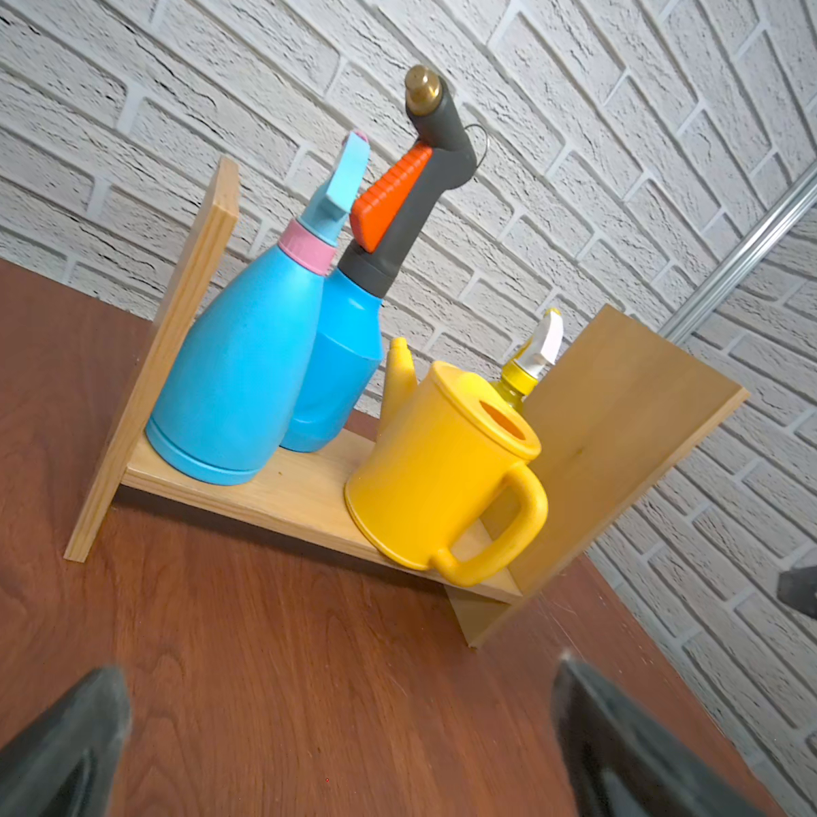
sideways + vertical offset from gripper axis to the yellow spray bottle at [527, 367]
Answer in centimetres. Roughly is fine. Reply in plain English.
Shift 17cm right and 6cm down.
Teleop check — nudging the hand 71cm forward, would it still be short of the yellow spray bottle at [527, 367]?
no
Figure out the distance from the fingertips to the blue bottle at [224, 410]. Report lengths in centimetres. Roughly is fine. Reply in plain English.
About 19cm.
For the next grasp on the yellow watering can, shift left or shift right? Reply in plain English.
Confirmed: right.
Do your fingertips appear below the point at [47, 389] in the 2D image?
Yes.
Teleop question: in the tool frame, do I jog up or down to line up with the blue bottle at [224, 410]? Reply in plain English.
Go down.
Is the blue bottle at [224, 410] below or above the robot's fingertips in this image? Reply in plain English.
In the image, the blue bottle at [224, 410] is above the robot's fingertips.
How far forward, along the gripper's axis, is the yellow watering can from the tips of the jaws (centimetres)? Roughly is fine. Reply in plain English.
20cm more.
